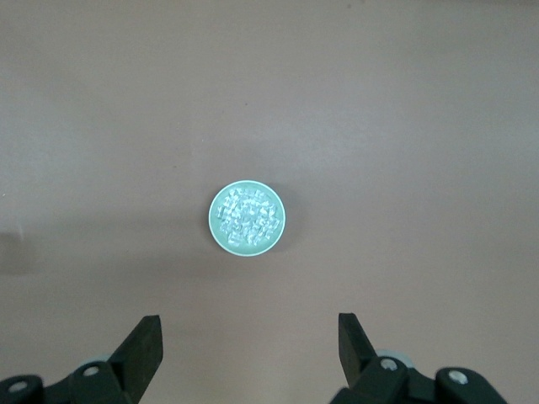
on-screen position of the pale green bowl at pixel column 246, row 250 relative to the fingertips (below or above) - Above.
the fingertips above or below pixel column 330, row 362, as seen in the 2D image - Above.
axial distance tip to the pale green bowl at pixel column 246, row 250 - 43 cm.
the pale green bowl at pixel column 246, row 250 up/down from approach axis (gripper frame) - Down by 8 cm.
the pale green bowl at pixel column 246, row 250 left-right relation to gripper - Left.
